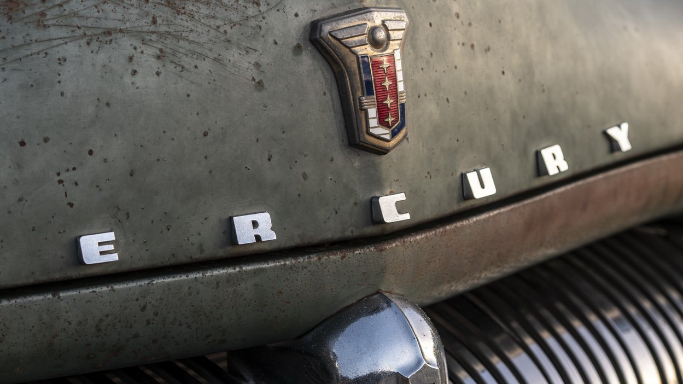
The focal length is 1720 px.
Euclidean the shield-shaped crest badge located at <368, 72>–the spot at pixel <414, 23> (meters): 0.08
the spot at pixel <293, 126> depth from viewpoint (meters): 1.41
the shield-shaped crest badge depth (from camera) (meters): 1.42
